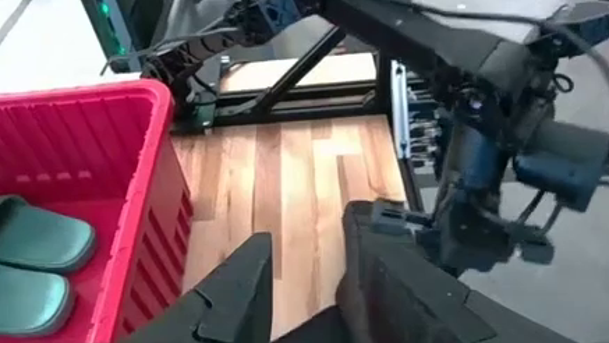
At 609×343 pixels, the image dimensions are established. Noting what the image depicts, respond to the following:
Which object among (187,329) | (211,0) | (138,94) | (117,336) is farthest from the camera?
(211,0)

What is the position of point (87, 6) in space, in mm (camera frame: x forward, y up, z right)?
(2126, 798, -1051)

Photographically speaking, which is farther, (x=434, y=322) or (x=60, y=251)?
(x=60, y=251)

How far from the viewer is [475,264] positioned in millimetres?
462

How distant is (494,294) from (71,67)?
2.386 metres

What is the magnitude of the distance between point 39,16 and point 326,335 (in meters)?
3.225

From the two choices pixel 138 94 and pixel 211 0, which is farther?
pixel 211 0

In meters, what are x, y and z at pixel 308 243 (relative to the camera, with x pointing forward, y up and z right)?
(0.637, -0.101, 0.005)

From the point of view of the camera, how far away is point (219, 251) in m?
0.633

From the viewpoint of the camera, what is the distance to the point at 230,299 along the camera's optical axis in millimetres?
70

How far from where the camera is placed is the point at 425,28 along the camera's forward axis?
0.422 meters

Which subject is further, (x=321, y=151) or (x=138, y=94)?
(x=321, y=151)

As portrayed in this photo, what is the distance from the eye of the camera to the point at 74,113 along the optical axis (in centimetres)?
56.7

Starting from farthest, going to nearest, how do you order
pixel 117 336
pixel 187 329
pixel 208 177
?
1. pixel 208 177
2. pixel 117 336
3. pixel 187 329

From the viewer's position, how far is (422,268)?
8.6 cm

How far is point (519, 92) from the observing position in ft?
1.257

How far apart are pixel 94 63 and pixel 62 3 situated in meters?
0.864

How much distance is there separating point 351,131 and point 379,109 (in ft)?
0.232

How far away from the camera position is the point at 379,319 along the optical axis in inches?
3.59

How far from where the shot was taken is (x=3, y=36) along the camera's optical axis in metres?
2.753

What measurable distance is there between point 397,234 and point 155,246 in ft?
0.874

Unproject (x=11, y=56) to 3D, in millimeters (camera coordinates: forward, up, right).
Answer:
(2598, 688, -1750)

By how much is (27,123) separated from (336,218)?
442 millimetres
